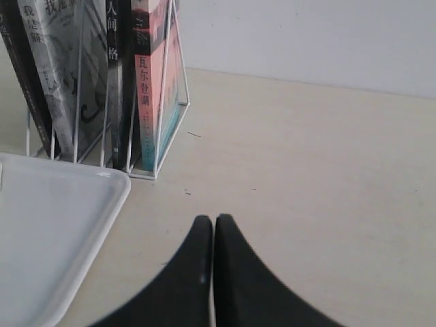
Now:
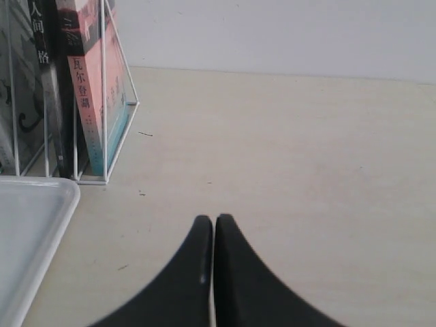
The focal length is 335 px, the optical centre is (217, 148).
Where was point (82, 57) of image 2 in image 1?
[148, 56]
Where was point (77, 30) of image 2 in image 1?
[147, 30]
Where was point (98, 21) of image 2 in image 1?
[164, 23]
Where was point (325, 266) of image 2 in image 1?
[371, 291]
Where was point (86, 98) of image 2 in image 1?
[147, 95]
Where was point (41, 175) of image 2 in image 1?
[95, 164]
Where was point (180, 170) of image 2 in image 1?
[226, 174]
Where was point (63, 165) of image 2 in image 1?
[116, 157]
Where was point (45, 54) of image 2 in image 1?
[115, 51]
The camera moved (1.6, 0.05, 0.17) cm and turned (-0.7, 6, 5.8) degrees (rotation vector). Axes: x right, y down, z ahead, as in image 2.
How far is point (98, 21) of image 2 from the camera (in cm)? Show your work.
In image 1: (164, 23)
Lens distortion: small
Corrected for the turn = (164, 23) rotated by (0.7, -6, -5.8) degrees = (114, 23)
Disparity in x = 114 - 98 = 16 px
Pixels from centre = 114 - 217 = -103 px
Depth = (focal length * move right - pixels from centre * move ahead) / disparity = (335 * 1.6 - (-103) * 0.17) / 16 = (536 - (-17.51)) / 16 = 553.51 / 16 = 34.6 cm
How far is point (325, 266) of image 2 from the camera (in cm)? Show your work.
In image 1: (371, 291)
Lens distortion: small
Corrected for the turn = (371, 291) rotated by (0.7, -6, -5.8) degrees = (342, 266)
Disparity in x = 342 - 325 = 17 px
Pixels from centre = 342 - 217 = 125 px
Depth = (focal length * move right - pixels from centre * move ahead) / disparity = (335 * 1.6 - 125 * 0.17) / 17 = (536 - 21.25) / 17 = 514.75 / 17 = 30.3 cm
